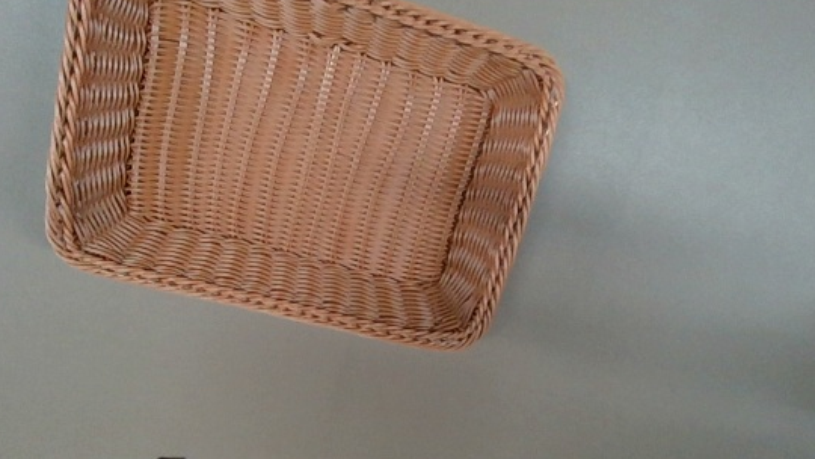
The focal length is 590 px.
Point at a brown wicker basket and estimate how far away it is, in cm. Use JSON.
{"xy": [293, 142], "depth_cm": 47.5}
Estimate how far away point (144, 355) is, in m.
0.519
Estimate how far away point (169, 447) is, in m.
0.548
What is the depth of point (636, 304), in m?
0.565
